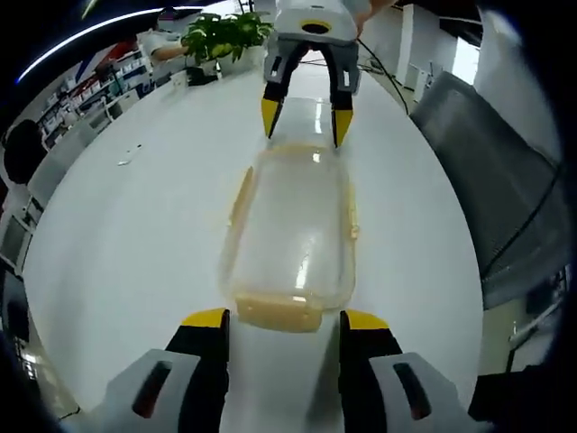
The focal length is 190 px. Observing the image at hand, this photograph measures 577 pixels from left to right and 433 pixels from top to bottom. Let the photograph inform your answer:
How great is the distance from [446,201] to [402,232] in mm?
109

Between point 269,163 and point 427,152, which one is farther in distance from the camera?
point 427,152

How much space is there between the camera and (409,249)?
0.158m

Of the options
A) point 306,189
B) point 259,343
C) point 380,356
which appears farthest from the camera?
point 306,189

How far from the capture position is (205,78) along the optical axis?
0.552 m

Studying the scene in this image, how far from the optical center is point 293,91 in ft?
1.272

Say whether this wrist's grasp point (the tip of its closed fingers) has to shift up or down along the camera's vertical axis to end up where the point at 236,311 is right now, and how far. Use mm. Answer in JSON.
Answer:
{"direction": "down", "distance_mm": 20}

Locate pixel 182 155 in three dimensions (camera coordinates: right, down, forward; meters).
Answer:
(-0.162, -0.106, 0.256)

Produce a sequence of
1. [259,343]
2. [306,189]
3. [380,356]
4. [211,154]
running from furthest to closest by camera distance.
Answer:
[211,154] > [306,189] > [259,343] > [380,356]

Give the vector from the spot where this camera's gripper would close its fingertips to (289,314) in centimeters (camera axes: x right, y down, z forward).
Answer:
(0.6, 1.5, 0.3)

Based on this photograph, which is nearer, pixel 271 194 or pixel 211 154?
pixel 271 194

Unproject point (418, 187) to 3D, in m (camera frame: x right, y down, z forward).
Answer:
(0.176, -0.047, 0.203)

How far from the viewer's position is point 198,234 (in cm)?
17.8

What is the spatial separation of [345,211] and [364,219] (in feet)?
0.069

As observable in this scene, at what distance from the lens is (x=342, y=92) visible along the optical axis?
0.539 feet

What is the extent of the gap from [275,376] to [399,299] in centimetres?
12.0

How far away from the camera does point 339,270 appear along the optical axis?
153mm

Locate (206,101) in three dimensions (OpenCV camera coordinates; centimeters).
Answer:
(-20.6, -31.9, 39.5)

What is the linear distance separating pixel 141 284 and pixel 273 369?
0.491 ft

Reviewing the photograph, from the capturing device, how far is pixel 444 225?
17.0 centimetres

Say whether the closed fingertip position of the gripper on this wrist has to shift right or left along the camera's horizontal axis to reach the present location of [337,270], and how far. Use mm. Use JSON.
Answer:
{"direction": "right", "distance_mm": 46}

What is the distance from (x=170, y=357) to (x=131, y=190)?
0.285 m

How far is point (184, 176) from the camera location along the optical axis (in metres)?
0.228

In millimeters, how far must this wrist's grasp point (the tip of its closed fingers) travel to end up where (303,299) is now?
22

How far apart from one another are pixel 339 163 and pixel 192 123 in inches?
12.18

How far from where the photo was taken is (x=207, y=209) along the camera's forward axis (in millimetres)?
194

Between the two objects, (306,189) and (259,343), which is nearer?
(259,343)
